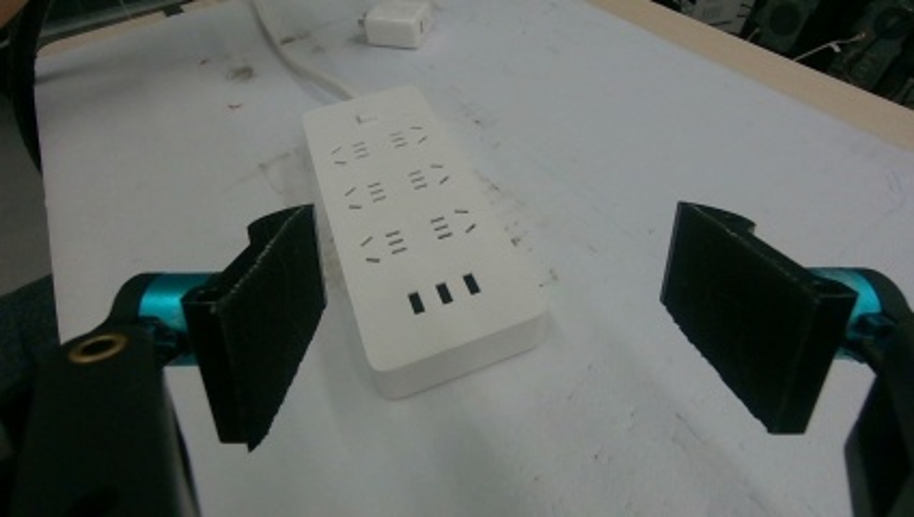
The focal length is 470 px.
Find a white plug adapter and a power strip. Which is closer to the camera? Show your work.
White plug adapter: pixel (397, 35), depth ≈ 43.0 cm
Power strip: pixel (445, 294), depth ≈ 22.2 cm
Comparison: 22.2 < 43.0
Closer to the camera: power strip
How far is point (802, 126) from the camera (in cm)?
33.2
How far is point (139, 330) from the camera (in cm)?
7.0
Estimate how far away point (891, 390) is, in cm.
6.2
